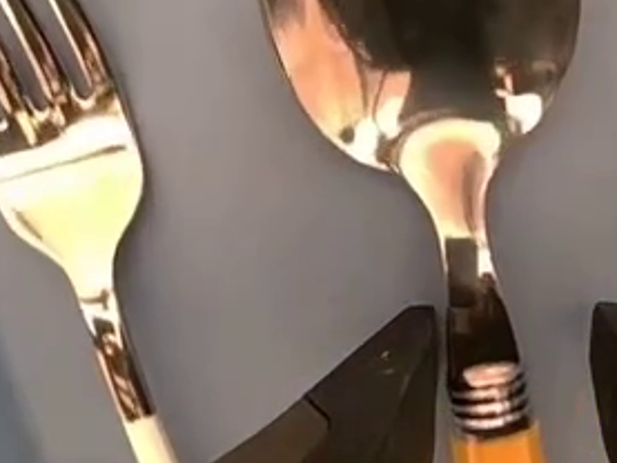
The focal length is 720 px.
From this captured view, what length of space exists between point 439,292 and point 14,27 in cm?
7.2

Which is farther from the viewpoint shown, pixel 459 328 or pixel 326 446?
pixel 459 328

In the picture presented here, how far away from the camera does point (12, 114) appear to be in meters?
0.110

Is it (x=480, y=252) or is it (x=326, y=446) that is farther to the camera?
(x=480, y=252)

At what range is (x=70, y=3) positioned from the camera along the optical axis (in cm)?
10.9

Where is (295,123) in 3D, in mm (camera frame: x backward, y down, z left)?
(-112, -17, 2)

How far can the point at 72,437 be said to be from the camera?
0.120 m

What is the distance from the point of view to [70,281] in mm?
117

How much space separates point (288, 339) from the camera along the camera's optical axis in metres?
0.117

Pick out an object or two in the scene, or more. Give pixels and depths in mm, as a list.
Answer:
- orange-handled steel spoon [424, 12]: 95 mm

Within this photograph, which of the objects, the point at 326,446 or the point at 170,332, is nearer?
the point at 326,446

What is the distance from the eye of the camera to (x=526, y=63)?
9.7 centimetres

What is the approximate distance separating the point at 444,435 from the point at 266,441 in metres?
0.052

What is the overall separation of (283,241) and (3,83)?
45 mm

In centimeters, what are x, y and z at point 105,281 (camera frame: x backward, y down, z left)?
(-11.4, 0.7, 2.9)

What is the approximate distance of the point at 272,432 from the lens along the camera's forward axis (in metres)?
0.069

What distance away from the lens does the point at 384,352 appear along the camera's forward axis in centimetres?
8.6
